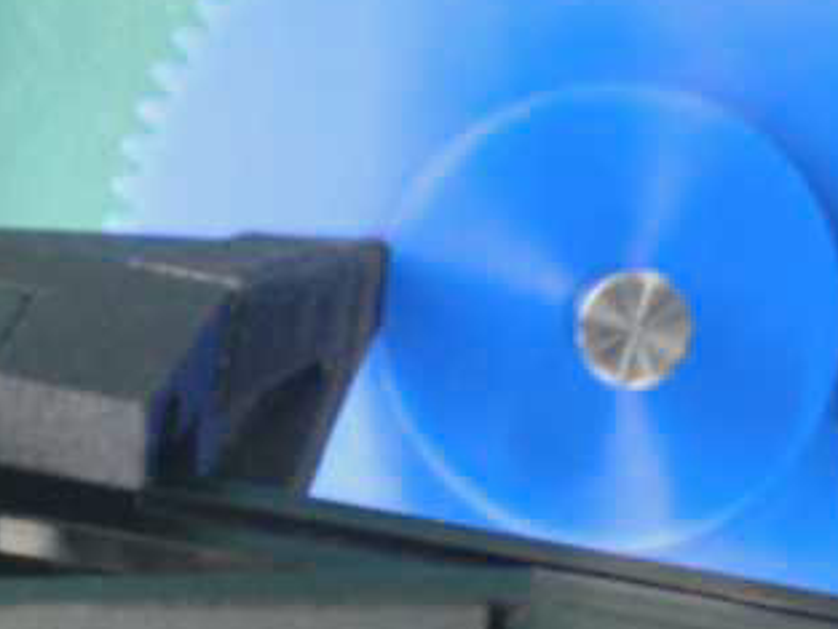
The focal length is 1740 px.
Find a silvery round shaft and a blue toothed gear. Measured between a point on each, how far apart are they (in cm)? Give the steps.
Silvery round shaft: at (630, 325), depth ≈ 17.5 cm
Blue toothed gear: at (609, 33), depth ≈ 17.3 cm
Difference in the image plane ≈ 2.9 cm
Depth difference = 17.5 - 17.3 = 0.2 cm
Distance = sqrt(difference in the image plane^2 + depth difference^2) = sqrt(2.9^2 + 0.2^2) = 2.9 cm
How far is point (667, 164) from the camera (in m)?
0.173
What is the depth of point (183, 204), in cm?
17.4
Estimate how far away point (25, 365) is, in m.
0.117
